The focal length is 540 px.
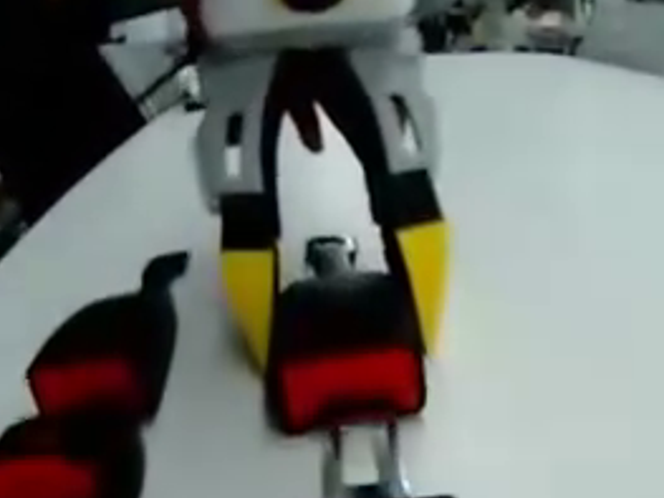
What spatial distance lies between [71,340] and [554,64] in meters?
1.322

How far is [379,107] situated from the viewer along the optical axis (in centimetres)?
21.0

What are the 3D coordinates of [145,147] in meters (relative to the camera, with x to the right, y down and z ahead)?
(-0.256, -0.147, 0.701)

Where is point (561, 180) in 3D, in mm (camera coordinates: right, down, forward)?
(176, -59, 388)

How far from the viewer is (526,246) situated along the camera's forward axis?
28.9cm

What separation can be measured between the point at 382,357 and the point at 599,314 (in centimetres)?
12.1

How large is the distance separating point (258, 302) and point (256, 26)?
10.0 cm

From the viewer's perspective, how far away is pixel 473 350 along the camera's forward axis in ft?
0.675

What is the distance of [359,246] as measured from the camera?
1.005 feet

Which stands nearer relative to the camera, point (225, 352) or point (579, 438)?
point (579, 438)

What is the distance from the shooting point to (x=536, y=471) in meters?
0.145

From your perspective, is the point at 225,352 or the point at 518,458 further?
the point at 225,352

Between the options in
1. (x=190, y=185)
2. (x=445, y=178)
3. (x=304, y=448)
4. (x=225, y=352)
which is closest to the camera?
(x=304, y=448)

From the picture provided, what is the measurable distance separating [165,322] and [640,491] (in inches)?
7.60

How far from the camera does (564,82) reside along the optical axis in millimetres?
902

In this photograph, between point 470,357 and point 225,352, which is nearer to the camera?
point 470,357

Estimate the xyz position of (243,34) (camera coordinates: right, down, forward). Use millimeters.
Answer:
(-31, -77, 177)

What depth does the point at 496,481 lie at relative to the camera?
14.4cm

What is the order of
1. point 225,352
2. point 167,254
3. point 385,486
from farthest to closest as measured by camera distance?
point 167,254 > point 225,352 > point 385,486

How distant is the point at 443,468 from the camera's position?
0.495 feet

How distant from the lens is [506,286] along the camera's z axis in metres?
0.250

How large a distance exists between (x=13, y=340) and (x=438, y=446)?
0.240 metres

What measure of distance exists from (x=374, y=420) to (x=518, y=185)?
272mm
